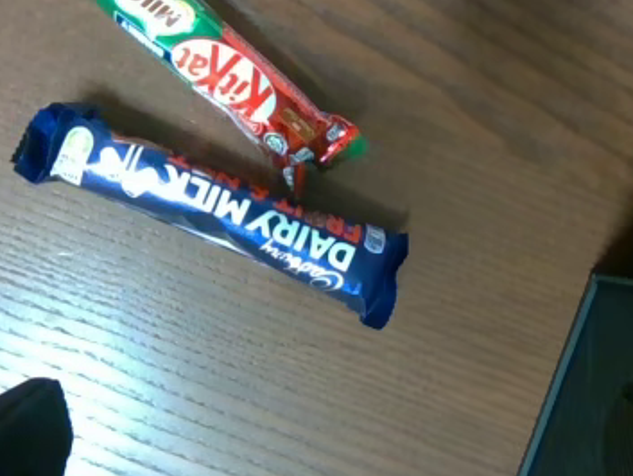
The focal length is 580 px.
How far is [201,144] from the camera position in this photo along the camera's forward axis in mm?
226

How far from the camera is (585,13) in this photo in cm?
24.0

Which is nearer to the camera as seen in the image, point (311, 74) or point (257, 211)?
point (257, 211)

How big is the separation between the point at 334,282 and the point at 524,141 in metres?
0.102

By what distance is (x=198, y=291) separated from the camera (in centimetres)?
22.9

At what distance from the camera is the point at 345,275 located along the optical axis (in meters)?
0.214

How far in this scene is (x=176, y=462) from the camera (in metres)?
0.232

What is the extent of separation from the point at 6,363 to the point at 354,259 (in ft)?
0.446

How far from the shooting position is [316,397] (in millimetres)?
237

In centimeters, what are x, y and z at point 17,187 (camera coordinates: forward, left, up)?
(21.9, 11.2, 1.9)

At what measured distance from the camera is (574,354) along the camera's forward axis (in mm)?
243

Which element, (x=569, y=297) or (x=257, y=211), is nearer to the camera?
(x=257, y=211)

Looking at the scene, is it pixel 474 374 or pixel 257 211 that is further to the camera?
pixel 474 374

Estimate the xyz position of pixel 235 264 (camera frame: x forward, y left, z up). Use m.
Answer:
(0.230, 0.031, -0.010)

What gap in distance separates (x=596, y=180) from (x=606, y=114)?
2.9cm

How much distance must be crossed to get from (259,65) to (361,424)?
14.6 centimetres

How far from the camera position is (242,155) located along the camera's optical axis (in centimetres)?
22.8

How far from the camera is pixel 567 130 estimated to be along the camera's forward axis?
0.242 m

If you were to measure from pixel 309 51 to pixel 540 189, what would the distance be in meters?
0.112

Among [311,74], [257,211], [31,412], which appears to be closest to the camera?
[31,412]

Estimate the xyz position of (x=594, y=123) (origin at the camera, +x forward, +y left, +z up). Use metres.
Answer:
(0.243, -0.119, 0.049)

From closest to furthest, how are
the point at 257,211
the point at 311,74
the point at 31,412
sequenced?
the point at 31,412 → the point at 257,211 → the point at 311,74

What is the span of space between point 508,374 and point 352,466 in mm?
75
